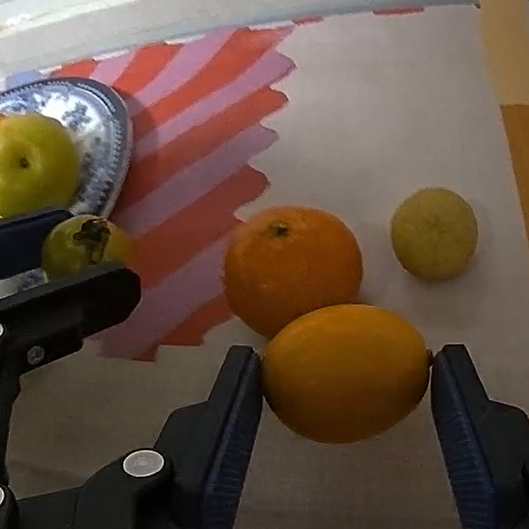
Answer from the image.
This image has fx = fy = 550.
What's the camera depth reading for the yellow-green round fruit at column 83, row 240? 0.140 m
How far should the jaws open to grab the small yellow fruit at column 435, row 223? 0.027 m
